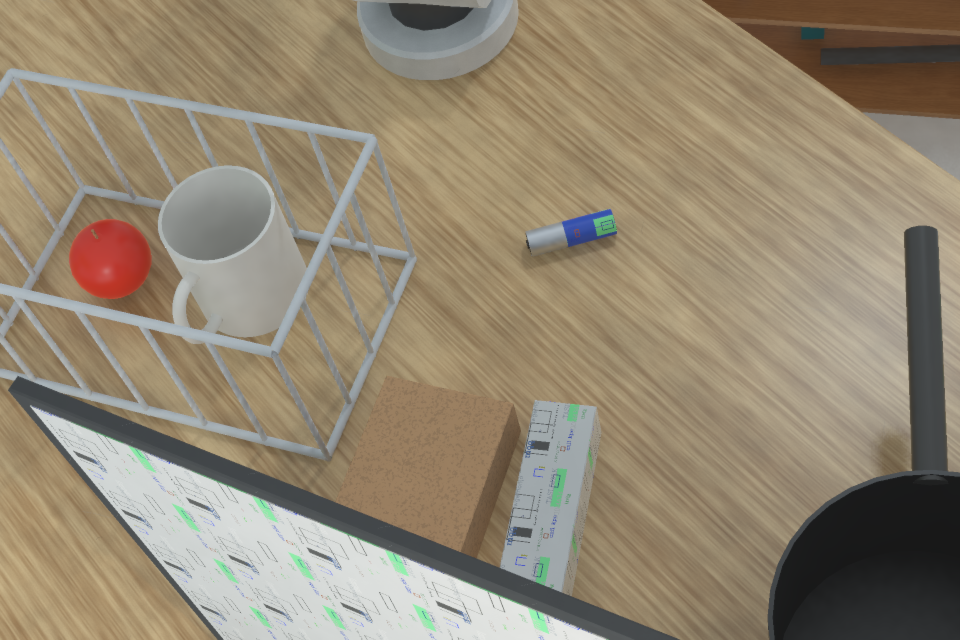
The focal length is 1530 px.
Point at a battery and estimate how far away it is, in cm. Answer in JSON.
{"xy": [571, 232], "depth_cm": 120.2}
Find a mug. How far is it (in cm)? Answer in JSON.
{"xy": [222, 229], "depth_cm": 123.7}
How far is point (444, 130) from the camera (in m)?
1.302
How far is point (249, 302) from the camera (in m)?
1.180
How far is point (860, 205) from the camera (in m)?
1.196
